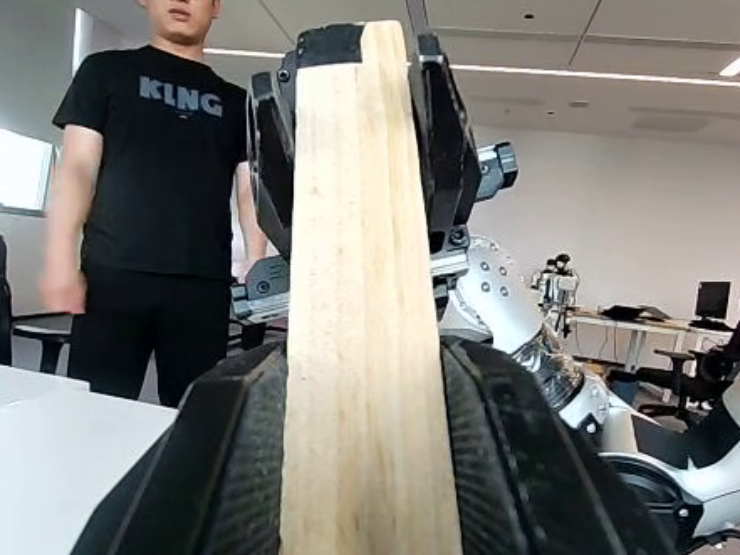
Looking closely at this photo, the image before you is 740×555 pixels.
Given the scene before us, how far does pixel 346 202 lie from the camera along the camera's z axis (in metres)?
0.114

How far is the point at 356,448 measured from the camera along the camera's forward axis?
0.082 m

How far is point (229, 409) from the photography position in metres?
0.067

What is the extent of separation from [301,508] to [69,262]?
128.0 cm

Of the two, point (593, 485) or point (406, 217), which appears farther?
point (406, 217)

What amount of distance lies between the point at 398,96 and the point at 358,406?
3.21 inches

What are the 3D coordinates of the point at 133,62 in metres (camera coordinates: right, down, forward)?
(-0.541, -0.487, 1.190)

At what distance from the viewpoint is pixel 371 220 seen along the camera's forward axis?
11.2 cm

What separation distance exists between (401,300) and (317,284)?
0.056ft

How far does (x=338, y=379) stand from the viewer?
89mm

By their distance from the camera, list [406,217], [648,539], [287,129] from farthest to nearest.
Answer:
[287,129] > [406,217] > [648,539]

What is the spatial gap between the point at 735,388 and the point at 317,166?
12.99 inches

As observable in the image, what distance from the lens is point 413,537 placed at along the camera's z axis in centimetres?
7.5

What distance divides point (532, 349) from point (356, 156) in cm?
20.4

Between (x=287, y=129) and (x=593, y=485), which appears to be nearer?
(x=593, y=485)

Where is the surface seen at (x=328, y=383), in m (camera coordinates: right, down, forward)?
(-0.007, 0.019, 0.089)

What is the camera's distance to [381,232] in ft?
0.362

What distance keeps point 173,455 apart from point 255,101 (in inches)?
4.43

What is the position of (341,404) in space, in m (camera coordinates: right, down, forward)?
(-0.005, 0.022, 0.087)

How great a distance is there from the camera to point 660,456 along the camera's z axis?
30.0 centimetres

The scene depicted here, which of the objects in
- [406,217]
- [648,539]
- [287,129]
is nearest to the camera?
[648,539]

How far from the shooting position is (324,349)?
0.093 meters
